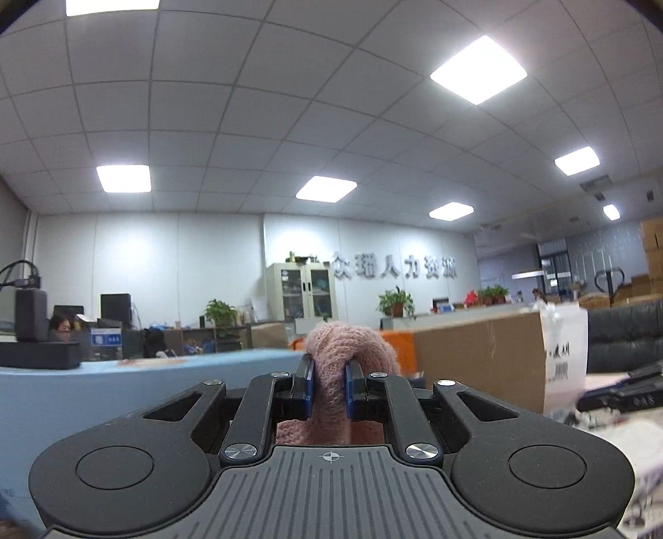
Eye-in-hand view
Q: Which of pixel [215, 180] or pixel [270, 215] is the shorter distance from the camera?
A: Pretty sure it's pixel [215, 180].
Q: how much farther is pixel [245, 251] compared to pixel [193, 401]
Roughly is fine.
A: Looks like 13 feet.
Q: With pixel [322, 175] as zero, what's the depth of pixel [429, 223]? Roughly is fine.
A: That's about 7 feet.
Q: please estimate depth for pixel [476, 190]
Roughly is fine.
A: 13 feet from the camera.
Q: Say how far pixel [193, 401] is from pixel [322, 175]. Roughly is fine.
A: 12 feet or so.
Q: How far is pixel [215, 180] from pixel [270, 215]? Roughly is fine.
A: I'd say 4 feet.
